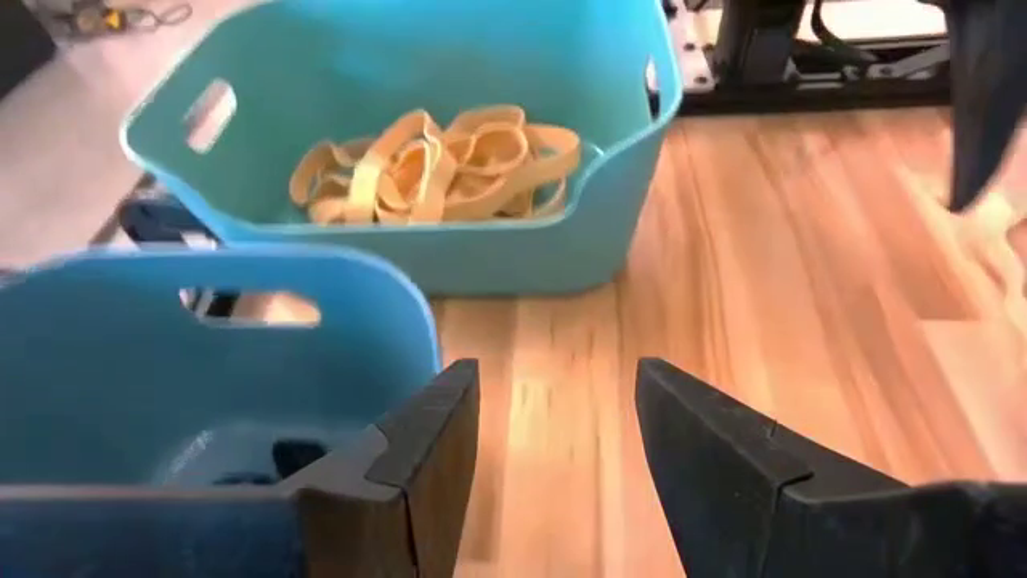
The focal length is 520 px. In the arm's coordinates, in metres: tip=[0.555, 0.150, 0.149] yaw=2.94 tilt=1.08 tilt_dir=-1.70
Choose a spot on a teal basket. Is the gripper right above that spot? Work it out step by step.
Teal basket: at (329, 65)
Where the gripper would land: (589, 569)
Offset right in the picture ≈ -0.156 m
Offset up in the picture ≈ 0.315 m
Picture right, in the arm's axes = (cos(yaw), sin(yaw)) = (cos(2.94), sin(2.94)) = (-0.980, 0.200)
Picture up, in the arm's axes = (-sin(yaw), cos(yaw)) = (-0.200, -0.980)
Move = offset right · picture right + offset up · picture up = -0.156 · (-0.980, 0.200) + 0.315 · (-0.200, -0.980) = (0.090, -0.340) m
Target = tip + move = (0.555, 0.150) + (0.090, -0.340) = (0.645, -0.190) m
Length of the move = √(0.090² + (-0.340)²) = 0.352 m
Lined up (within 0.02 m)? 0.352 ≥ 0.02, so no
